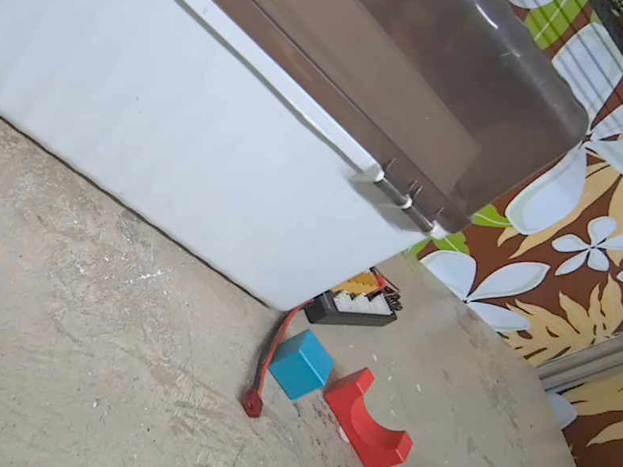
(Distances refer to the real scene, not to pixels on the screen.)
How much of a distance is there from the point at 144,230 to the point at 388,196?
0.497 feet

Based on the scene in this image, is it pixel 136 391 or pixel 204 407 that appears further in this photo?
pixel 204 407

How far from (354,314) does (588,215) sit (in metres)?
0.439

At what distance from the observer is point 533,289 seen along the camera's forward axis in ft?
2.985

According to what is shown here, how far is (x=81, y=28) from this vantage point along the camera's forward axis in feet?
0.813

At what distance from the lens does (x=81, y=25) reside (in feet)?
0.808

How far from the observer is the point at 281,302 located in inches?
16.20

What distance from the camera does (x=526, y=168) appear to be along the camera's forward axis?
0.347 m

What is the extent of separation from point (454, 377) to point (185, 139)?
0.480 m

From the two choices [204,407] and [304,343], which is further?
[304,343]

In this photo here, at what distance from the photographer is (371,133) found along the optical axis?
12.27 inches

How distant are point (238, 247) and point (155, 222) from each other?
59mm

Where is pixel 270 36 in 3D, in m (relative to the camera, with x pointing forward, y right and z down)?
(0.266, -0.022, -0.088)

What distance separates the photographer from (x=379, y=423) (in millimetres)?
479

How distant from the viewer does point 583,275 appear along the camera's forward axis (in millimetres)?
897

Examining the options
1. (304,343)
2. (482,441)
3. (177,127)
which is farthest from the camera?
(482,441)

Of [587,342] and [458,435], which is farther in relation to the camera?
[587,342]

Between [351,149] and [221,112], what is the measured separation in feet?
0.240

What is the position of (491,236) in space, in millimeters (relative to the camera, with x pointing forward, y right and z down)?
(832, 225, 6)

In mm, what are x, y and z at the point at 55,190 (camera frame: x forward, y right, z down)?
(294, -151, -25)

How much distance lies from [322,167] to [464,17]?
9.3cm

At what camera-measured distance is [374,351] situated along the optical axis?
545mm

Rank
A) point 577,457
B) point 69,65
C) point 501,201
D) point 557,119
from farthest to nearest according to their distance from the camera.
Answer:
point 577,457
point 501,201
point 557,119
point 69,65
